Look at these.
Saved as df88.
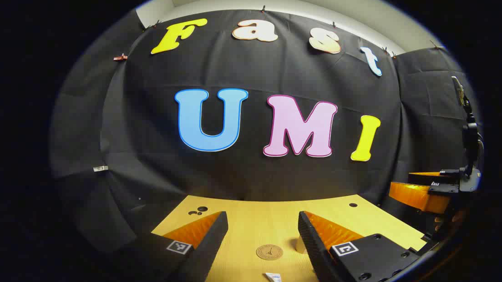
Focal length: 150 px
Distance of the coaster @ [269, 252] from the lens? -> 324 millimetres.
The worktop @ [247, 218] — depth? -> 528 millimetres.
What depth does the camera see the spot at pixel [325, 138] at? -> 605 millimetres.
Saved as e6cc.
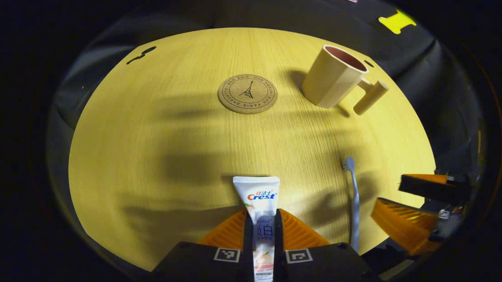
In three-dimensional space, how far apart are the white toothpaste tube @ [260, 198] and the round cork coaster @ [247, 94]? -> 164 millimetres.
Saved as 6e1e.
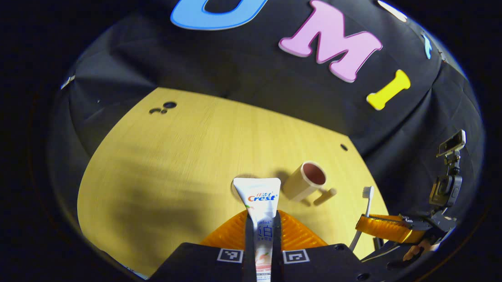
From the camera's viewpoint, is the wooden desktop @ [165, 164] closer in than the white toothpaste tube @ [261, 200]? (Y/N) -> N.
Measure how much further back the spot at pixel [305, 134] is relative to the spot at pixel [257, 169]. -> 208 millimetres.
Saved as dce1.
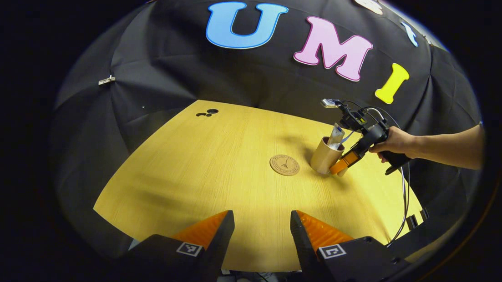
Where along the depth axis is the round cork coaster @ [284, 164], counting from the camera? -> 387 millimetres.
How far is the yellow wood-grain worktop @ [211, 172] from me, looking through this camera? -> 326 millimetres.
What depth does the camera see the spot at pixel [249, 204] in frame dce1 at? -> 270 millimetres.
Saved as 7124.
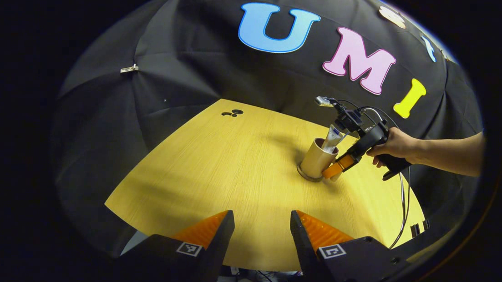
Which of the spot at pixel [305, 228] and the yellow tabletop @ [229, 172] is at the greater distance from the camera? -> The yellow tabletop @ [229, 172].
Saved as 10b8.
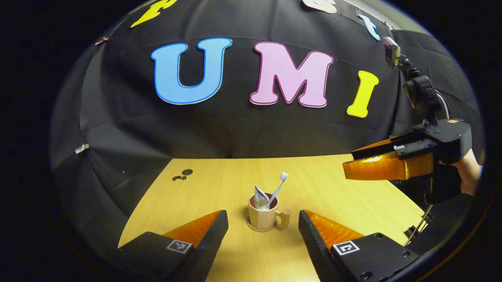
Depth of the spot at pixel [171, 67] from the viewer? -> 411 millimetres.
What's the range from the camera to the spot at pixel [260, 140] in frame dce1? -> 478 millimetres.
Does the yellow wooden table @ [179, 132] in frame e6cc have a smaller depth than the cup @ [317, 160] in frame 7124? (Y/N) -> Y.
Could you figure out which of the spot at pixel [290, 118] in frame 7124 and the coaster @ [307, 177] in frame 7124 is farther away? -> The spot at pixel [290, 118] in frame 7124.
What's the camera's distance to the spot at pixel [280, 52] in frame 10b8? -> 445 millimetres.
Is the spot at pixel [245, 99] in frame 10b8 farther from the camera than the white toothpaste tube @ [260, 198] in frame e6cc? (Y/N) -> Y.
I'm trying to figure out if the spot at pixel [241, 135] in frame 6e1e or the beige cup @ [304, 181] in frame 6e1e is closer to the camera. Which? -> The beige cup @ [304, 181] in frame 6e1e.
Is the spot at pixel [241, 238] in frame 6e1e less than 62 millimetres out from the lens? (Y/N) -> N.
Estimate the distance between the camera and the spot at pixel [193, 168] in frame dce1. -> 330 millimetres.
